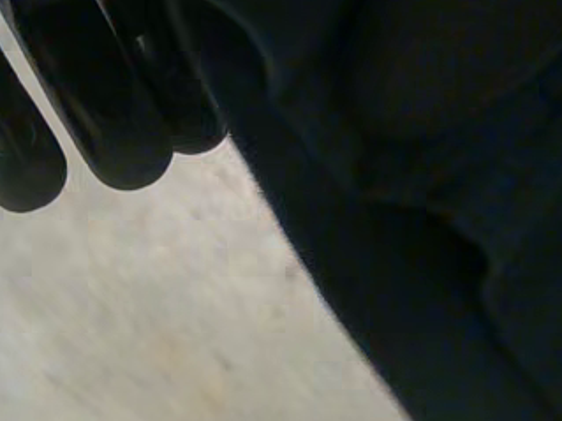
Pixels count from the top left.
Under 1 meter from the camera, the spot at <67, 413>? yes
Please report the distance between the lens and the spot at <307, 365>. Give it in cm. 60.1 centimeters
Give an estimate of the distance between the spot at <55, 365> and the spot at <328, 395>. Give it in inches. 10.7 inches
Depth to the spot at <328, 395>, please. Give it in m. 0.586 meters
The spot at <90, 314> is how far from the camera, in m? 0.673 meters
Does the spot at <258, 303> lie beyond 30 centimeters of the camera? yes
